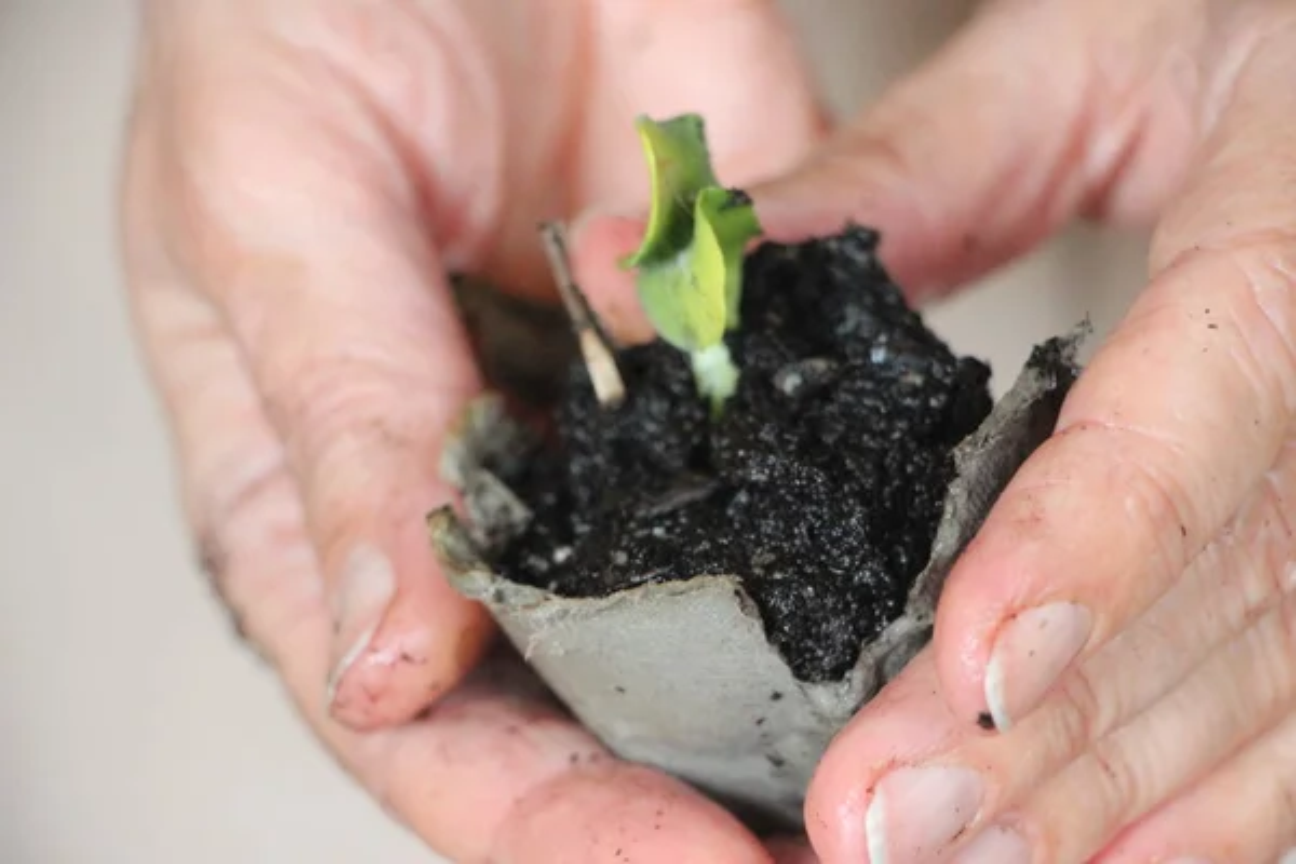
Operator: Of the two, the point at (1247,234) and the point at (1074,76), which is closest to the camera?
Robot: point at (1247,234)
Operator: How far away does the cardboard pot @ (709,627) sit from the point where this was shot, in inches? Digits only.
Robot: 7.7
Operator: From where this photo was taken, how far away is the young plant sprout, in inches? Digits only.
Robot: 8.5
Operator: From where this photo was taken, how far away is the point at (754,446), in inches? Digits only.
Robot: 8.4
Operator: For the log: distance between the young plant sprout @ (692,251) and the cardboard pot @ (709,627), in inches? Digits only.
Robot: 1.6
Operator: Depth to the point at (420,631), please. (Unit: inches) Digits only.
Robot: 8.8
